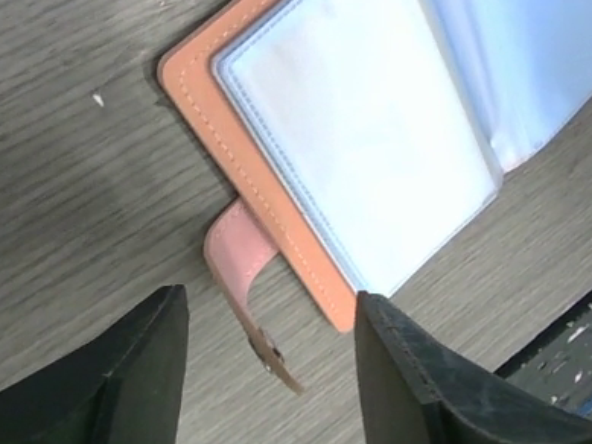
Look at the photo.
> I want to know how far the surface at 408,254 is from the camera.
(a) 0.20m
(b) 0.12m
a
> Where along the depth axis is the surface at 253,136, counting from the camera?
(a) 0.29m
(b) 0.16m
b
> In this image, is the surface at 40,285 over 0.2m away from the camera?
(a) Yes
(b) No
b
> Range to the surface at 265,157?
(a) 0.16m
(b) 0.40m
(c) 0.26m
a
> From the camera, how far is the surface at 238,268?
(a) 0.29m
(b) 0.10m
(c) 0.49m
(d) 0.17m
d
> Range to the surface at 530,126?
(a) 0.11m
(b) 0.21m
b
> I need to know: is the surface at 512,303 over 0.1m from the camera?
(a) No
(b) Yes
b
